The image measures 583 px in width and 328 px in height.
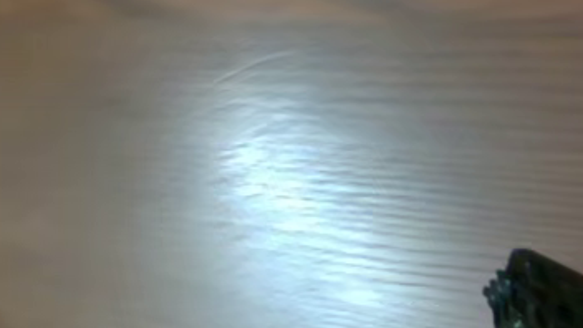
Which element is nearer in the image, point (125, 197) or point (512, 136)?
point (512, 136)

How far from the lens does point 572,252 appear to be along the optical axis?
0.635 ft

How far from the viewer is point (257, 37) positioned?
6.95 inches

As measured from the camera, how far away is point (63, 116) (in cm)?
20.2

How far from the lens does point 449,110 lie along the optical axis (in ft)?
0.585

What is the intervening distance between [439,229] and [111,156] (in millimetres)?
124

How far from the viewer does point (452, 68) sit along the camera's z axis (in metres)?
0.172

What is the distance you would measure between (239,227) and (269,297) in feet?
0.110

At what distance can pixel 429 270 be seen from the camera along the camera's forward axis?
0.206 metres

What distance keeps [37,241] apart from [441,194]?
0.563ft

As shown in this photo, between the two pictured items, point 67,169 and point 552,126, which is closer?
point 552,126

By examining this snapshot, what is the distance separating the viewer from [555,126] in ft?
0.577

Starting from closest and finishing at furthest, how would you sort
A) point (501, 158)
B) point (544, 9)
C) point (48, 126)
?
point (544, 9) → point (501, 158) → point (48, 126)

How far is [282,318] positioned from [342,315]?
0.080 ft

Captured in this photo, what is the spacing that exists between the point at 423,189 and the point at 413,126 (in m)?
0.023

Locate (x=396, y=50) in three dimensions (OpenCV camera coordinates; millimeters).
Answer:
(32, -36, 172)

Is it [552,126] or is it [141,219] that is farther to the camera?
[141,219]

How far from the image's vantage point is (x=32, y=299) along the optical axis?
250mm

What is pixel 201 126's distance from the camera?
0.195 meters

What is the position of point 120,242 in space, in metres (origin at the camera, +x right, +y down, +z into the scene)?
(-0.073, 0.034, 0.225)

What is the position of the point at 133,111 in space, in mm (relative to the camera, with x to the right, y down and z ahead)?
(-60, -20, 196)

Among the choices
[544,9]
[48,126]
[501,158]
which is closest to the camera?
[544,9]

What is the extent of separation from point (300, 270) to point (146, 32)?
108 mm
